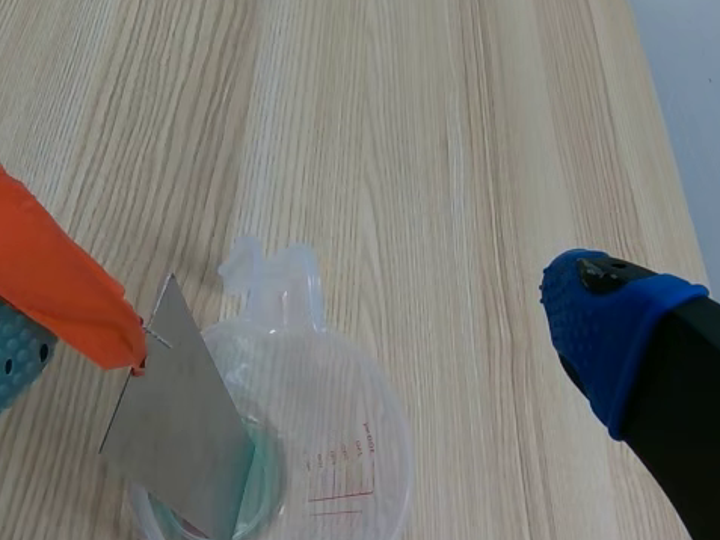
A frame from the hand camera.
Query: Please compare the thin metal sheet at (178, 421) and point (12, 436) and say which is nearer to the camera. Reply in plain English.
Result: Of the thin metal sheet at (178, 421) and point (12, 436), the one in front from the camera's view is the thin metal sheet at (178, 421).
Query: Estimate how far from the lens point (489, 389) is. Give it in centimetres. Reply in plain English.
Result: Measured from the camera, point (489, 389) is 34.0 centimetres away.
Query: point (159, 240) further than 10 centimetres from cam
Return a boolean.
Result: true
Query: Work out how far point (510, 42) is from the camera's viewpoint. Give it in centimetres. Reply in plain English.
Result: Point (510, 42) lies at roughly 49.0 centimetres from the camera.
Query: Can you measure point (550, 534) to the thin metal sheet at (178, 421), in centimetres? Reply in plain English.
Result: The Euclidean distance from point (550, 534) to the thin metal sheet at (178, 421) measures 24.1 centimetres.
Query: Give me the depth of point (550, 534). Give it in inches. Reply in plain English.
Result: Seen from the camera, point (550, 534) lies at a depth of 12.6 inches.
